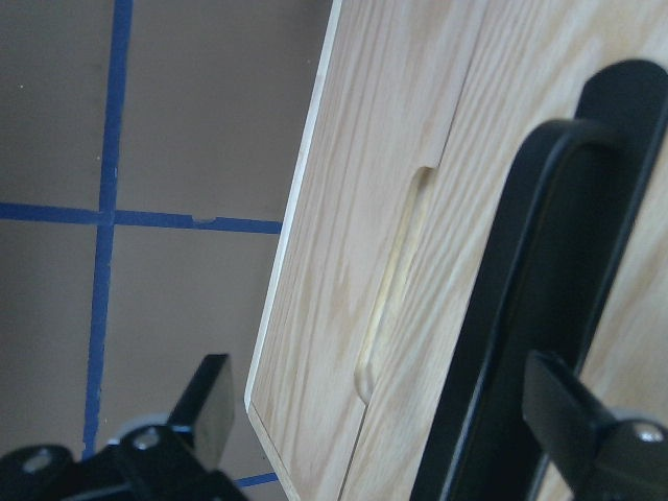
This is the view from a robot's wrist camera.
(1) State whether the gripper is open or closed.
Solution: Open
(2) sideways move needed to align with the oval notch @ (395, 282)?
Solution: 1.2 cm right.
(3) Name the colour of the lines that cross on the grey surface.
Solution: Blue
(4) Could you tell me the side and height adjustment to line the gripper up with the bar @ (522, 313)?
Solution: 4.0 cm right and 2.4 cm up.
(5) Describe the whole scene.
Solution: A pale wooden surface with a long rounded slot cut into it fills the middle and right of the view, with a long black bar-like piece on it. To the left is a grey surface marked with crossing blue lines. Two dark gripper fingers reach in from the bottom corners.
